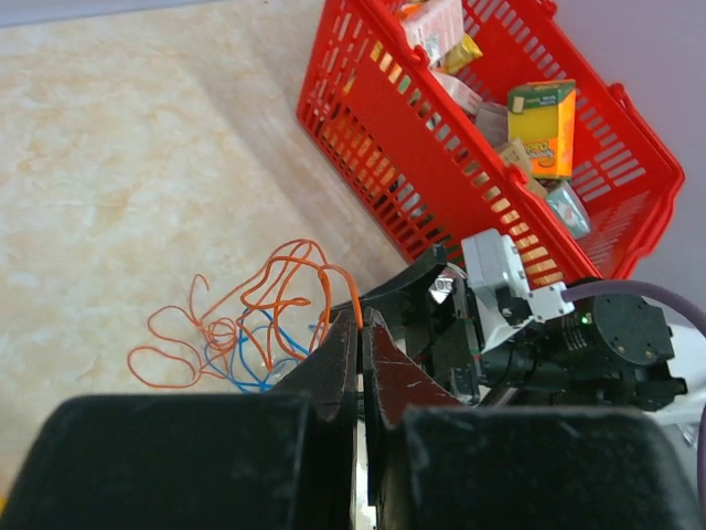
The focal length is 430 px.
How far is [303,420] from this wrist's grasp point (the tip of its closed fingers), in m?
0.110

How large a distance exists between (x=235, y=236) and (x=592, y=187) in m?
0.528

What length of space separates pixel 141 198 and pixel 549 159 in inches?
20.85

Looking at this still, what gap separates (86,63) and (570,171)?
66.4 centimetres

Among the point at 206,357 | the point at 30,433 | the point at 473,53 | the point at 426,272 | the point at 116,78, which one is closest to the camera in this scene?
the point at 426,272

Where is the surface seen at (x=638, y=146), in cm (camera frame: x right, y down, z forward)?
(38.4, -16.4, 58.5)

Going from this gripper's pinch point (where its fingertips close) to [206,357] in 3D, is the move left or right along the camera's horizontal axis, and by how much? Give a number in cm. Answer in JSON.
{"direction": "left", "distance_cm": 16.1}

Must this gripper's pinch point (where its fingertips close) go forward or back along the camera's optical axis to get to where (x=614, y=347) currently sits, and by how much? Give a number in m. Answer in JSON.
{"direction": "forward", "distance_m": 0.123}

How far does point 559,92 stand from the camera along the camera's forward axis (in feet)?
1.828

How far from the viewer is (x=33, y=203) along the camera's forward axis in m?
0.434

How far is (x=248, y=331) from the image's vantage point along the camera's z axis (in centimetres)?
48.2

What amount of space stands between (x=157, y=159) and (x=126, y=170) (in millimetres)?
38

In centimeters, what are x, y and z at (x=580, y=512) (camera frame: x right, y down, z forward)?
(1.5, 1.7, 2.9)

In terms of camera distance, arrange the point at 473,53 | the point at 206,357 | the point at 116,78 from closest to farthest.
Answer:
the point at 206,357 → the point at 116,78 → the point at 473,53

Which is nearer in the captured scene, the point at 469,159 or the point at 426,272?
the point at 426,272

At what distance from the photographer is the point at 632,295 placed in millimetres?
293

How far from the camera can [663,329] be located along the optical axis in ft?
0.960

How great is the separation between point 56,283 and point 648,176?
0.733 metres

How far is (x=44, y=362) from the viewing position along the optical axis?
38.9 cm

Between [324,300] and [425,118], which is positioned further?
[324,300]

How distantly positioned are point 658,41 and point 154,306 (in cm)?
70.0

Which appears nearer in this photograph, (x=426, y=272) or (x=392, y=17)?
(x=426, y=272)

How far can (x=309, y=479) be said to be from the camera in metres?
0.045

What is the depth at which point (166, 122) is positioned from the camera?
53.5cm

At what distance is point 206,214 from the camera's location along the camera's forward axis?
1.683 ft

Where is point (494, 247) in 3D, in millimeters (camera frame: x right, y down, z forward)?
(85, -11, 270)

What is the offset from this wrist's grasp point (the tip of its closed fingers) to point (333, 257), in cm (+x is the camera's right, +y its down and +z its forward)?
(-3.4, -3.0, 41.9)
